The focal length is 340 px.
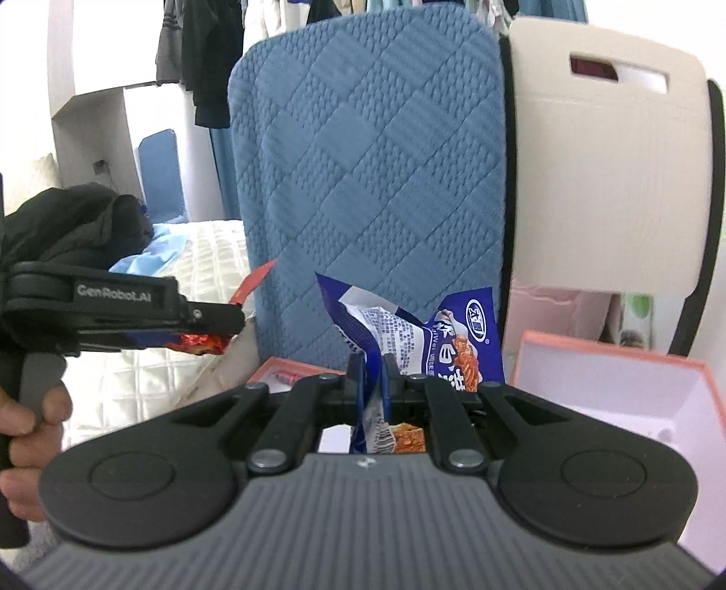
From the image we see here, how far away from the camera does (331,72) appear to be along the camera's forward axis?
0.31 meters

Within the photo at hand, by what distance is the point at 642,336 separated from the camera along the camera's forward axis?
651 millimetres

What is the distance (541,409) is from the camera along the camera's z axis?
2.96 inches

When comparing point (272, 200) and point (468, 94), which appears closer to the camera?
point (468, 94)

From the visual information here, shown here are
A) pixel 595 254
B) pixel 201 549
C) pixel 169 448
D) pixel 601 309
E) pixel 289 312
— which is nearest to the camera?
pixel 201 549

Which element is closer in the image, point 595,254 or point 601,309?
point 595,254

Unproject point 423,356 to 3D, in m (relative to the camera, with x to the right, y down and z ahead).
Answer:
(0.024, 0.026, 0.148)

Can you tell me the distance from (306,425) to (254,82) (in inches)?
16.70

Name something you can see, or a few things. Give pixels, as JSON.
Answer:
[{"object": "red packet", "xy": [204, 343]}]

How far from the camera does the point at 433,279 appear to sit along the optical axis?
372 millimetres

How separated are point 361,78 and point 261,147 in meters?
0.16

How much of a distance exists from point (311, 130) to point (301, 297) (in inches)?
8.44

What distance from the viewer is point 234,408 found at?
3.02 inches

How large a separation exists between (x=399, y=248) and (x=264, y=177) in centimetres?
19.9

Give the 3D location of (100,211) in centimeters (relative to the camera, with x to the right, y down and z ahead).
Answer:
(-58.6, -18.9, 54.1)

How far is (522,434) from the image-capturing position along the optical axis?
63 millimetres

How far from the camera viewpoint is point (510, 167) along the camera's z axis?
31.9cm

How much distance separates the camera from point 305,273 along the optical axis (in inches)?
17.17
